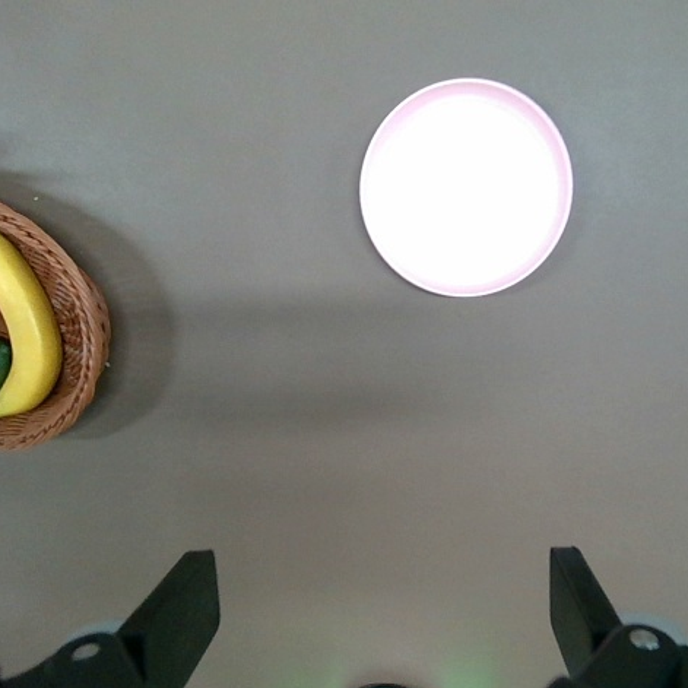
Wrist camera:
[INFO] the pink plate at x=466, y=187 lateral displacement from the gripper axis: Right: 58 millimetres
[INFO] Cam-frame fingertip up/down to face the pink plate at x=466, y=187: Up
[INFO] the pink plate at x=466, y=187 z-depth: 538 millimetres
